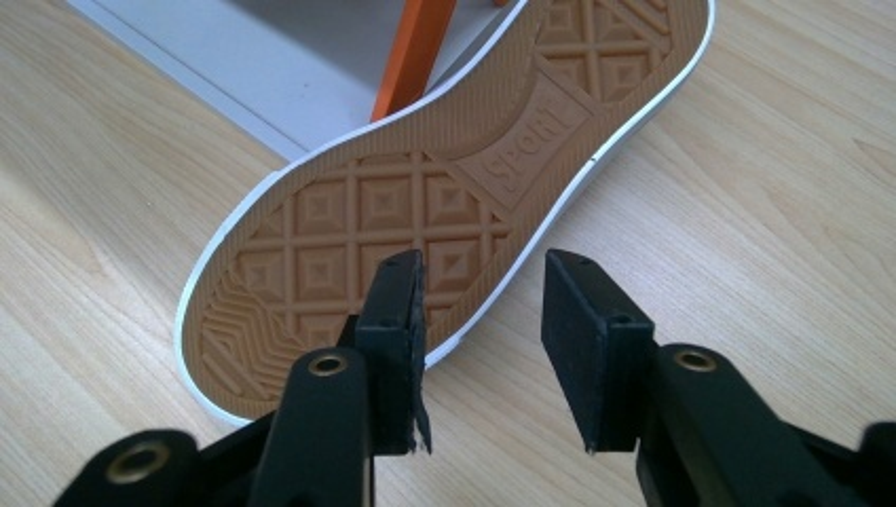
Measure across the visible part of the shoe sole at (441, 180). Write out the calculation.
True span ≈ 7.1 cm
Edges: (396, 117), (509, 277)
Span in the image = sqrt((509 - 396)^2 + (277 - 117)^2) = 196 px
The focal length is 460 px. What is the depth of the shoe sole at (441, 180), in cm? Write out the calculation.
Distance from the camera = focal length * true span / span in the image = 460 * 7.1 / 196 = 16.7 cm
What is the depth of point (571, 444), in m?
0.20
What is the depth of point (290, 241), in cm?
16.9
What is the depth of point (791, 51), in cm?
25.3
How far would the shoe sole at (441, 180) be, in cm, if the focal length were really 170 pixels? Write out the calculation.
Distance from the camera = focal length * true span / span in the image = 170 * 7.1 / 196 = 6.2 cm
